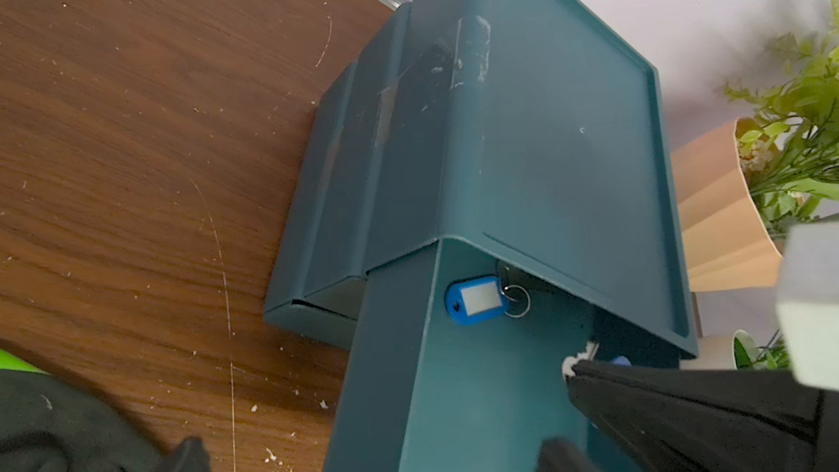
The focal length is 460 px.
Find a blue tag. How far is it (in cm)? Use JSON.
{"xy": [474, 300], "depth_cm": 27.2}
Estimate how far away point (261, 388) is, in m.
0.35
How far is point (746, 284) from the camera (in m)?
0.54
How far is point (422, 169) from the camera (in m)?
0.22
